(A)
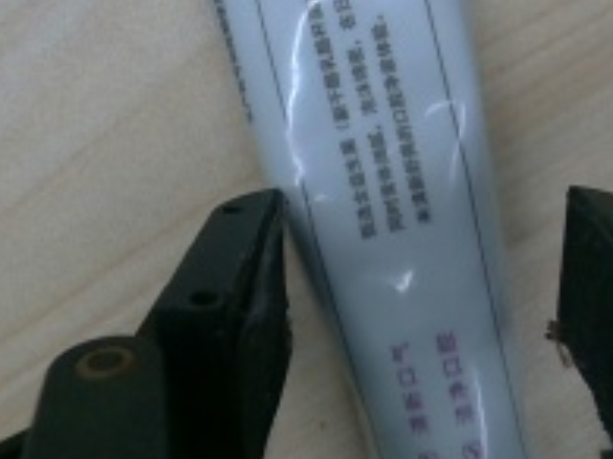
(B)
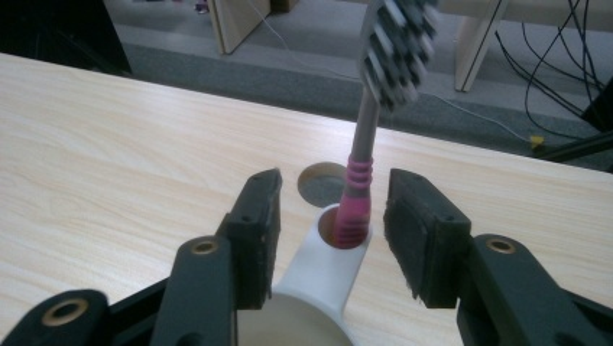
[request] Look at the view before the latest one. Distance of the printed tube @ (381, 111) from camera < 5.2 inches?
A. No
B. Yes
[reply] B. Yes
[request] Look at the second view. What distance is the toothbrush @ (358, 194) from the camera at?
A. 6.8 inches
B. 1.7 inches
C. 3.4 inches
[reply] C. 3.4 inches
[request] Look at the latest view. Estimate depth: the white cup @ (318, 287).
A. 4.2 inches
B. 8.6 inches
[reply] A. 4.2 inches
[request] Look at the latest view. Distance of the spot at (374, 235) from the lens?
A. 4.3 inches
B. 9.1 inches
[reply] B. 9.1 inches
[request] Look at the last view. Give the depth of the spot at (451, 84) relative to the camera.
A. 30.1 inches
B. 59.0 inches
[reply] B. 59.0 inches
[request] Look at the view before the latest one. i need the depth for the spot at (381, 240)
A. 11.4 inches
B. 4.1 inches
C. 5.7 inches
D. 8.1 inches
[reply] B. 4.1 inches
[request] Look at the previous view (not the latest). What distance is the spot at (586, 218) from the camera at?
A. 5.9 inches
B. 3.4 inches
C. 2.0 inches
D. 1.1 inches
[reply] B. 3.4 inches
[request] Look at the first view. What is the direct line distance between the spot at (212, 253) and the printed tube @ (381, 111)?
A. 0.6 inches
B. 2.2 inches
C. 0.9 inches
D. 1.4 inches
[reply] D. 1.4 inches
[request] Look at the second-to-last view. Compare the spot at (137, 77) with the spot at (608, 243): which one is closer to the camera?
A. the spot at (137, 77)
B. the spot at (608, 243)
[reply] B. the spot at (608, 243)
